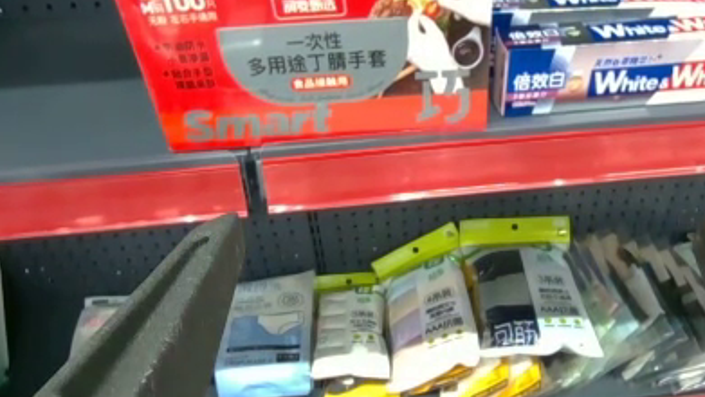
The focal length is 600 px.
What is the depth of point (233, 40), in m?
0.380
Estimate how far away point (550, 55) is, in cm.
41.7
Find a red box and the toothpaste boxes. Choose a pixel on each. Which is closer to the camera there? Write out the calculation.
Red box: at (303, 11), depth ≈ 37.1 cm
Toothpaste boxes: at (659, 76), depth ≈ 43.9 cm
Compare the depths: 37.1 < 43.9
Closer to the camera: red box
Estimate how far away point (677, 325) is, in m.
0.738
